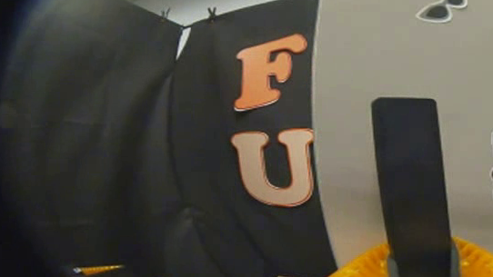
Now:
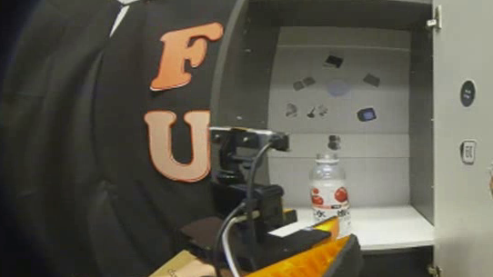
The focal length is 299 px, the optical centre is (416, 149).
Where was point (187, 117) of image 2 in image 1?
[282, 137]
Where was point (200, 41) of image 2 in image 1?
[283, 55]
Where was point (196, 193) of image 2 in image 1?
[298, 219]
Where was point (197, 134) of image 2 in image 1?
[296, 155]
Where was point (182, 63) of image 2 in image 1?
[266, 79]
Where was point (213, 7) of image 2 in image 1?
[289, 20]
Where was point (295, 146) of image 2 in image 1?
hidden
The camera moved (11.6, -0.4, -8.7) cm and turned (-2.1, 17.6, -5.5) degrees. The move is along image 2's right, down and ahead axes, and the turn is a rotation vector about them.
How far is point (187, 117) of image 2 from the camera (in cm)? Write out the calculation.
Match in image 1: (282, 137)
Lens distortion: too large to triangulate
Depth by eye ≈ 79.0 cm
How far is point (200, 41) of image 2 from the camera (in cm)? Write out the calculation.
Match in image 1: (283, 55)
Lens distortion: too large to triangulate
Depth by eye ≈ 78.6 cm
